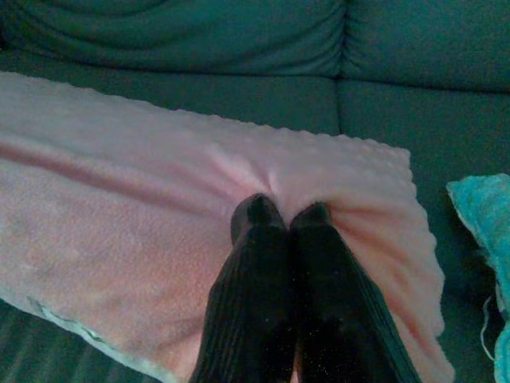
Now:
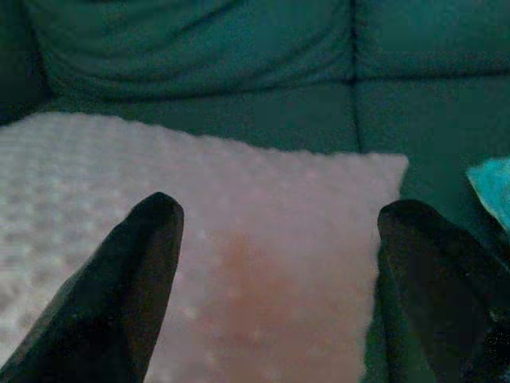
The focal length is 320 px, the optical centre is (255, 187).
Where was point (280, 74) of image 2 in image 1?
[267, 61]
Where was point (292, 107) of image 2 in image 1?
[278, 97]
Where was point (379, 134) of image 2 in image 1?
[364, 135]
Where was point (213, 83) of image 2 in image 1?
[195, 60]
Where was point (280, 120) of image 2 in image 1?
[264, 109]
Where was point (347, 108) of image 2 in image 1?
[333, 105]
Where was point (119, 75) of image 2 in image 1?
[91, 36]
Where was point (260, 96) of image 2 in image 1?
[245, 81]
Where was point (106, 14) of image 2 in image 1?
out of view
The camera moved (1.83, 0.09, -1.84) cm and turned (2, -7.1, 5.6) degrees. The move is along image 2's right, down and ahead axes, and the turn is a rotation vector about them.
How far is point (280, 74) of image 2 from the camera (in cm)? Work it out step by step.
In image 1: (267, 61)
Lens distortion: small
Corrected for the turn = (267, 61) rotated by (-2, 7.1, -5.6) degrees = (295, 70)
Disparity in x = 295 - 280 = 15 px
Pixels from centre = 295 - 255 = 40 px
Depth = (focal length * move right - pixels from centre * move ahead) / disparity = (320 * 1.83 - 40 * (-1.84)) / 15 = (585.6 - (-73.6)) / 15 = 659.2 / 15 = 43.9 cm
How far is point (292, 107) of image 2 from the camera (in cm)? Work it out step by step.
In image 1: (278, 97)
Lens distortion: small
Corrected for the turn = (278, 97) rotated by (-2, 7.1, -5.6) degrees = (309, 104)
Disparity in x = 309 - 292 = 17 px
Pixels from centre = 309 - 255 = 54 px
Depth = (focal length * move right - pixels from centre * move ahead) / disparity = (320 * 1.83 - 54 * (-1.84)) / 17 = (585.6 - (-99.36)) / 17 = 684.96 / 17 = 40.3 cm
